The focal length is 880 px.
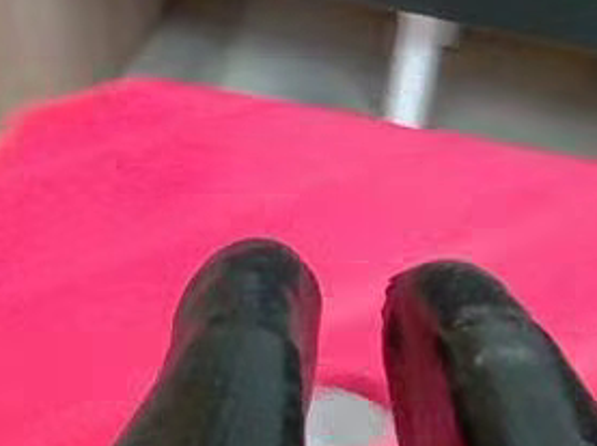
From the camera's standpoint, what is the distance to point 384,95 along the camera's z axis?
1.133 metres

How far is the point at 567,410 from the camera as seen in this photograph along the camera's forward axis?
0.211ft

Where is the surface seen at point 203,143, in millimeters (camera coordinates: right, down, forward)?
(-32, -26, 290)

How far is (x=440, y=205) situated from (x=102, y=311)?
0.360 ft

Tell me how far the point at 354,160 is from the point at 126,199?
0.245 ft

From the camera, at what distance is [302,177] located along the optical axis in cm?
27.8

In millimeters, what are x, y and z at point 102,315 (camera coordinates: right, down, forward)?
(-52, 25, 229)

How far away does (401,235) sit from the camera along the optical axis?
260 mm

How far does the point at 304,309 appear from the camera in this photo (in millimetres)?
86

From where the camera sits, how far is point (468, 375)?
0.068m

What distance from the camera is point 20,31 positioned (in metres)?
0.872

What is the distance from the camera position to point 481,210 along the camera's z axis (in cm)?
27.4

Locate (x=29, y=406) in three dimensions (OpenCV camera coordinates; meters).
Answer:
(-0.065, 0.044, 0.204)

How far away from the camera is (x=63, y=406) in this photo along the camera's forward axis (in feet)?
0.672
